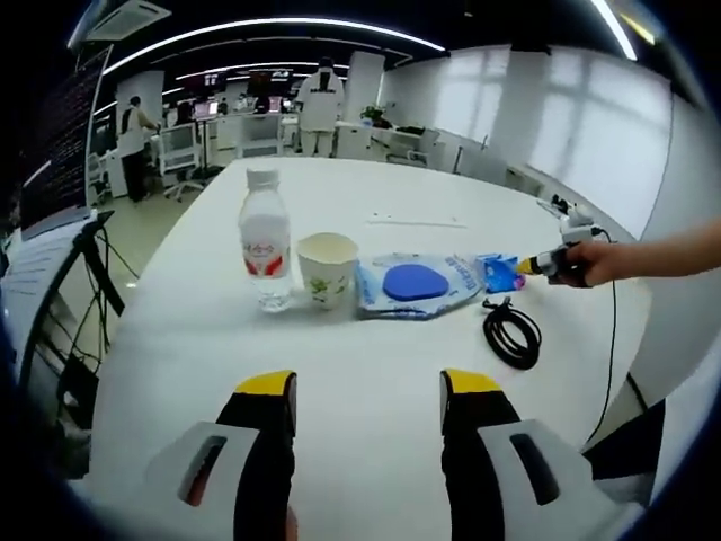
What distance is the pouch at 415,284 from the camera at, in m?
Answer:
~0.359 meters
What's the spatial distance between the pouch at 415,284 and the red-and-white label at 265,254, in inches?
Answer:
~8.7 inches
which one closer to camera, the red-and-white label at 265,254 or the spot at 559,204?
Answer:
the red-and-white label at 265,254
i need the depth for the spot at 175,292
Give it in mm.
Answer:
~269 millimeters
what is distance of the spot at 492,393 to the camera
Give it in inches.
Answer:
~3.0 inches
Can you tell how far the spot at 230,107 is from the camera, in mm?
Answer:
~2240 millimeters
